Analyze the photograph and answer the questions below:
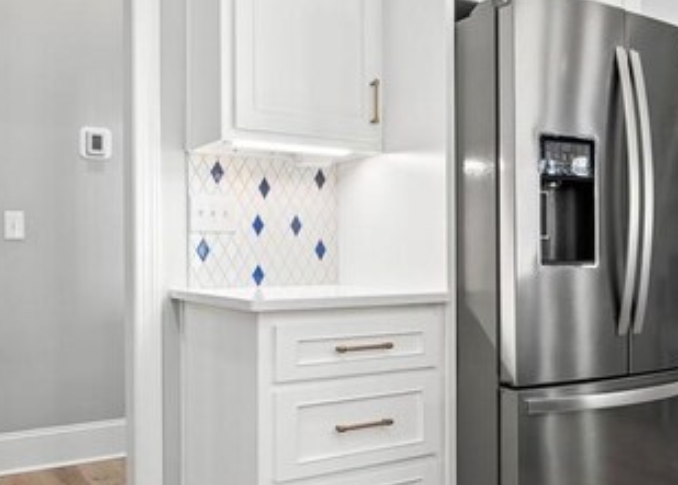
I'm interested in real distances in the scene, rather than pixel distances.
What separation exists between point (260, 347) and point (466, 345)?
0.65 m

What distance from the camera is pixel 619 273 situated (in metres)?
2.20

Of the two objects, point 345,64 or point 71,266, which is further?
point 71,266

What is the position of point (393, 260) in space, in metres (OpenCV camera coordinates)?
(0.17, 0.06, 2.36)

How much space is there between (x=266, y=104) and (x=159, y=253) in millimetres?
582

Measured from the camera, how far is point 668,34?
2.35 meters

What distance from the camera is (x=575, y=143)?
2.15 metres

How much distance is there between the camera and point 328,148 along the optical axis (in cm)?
231

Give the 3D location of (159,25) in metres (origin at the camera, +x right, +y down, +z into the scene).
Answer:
(-0.58, -0.70, 2.26)

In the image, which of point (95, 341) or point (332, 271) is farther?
point (95, 341)

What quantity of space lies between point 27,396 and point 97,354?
1.18ft

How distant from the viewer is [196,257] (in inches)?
91.7

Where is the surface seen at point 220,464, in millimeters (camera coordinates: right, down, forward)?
(-344, 635, 2037)

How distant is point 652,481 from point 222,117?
1.69 m

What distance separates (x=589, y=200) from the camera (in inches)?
86.2

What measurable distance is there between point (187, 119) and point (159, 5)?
0.37 metres

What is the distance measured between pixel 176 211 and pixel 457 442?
3.68ft

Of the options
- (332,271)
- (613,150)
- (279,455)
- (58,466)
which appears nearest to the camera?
(279,455)

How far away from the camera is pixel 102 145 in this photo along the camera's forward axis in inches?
131

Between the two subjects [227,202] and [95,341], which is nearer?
[227,202]

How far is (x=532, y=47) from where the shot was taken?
2037 millimetres

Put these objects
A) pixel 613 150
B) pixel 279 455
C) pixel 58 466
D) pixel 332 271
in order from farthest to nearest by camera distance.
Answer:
pixel 58 466 → pixel 332 271 → pixel 613 150 → pixel 279 455

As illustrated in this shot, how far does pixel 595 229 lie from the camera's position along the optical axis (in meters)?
2.17
